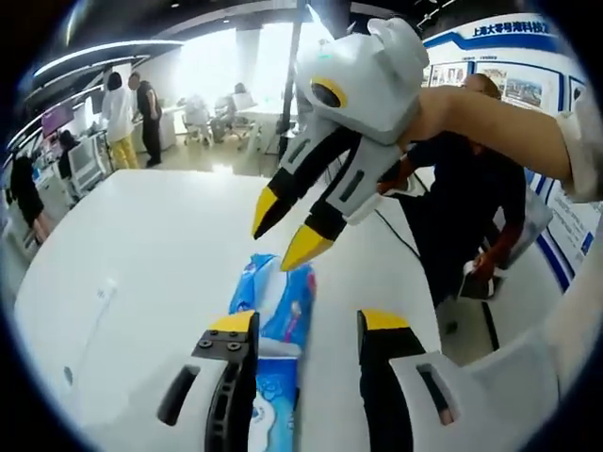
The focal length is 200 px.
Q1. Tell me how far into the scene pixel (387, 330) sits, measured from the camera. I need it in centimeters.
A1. about 8.3 centimeters

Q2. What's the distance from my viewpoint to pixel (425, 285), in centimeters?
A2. about 31.0 centimeters

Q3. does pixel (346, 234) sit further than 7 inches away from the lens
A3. yep

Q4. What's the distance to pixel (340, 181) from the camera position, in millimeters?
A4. about 143 millimeters

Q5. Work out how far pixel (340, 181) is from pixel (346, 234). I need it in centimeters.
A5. about 27.0 centimeters

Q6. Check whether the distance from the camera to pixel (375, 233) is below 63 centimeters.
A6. yep

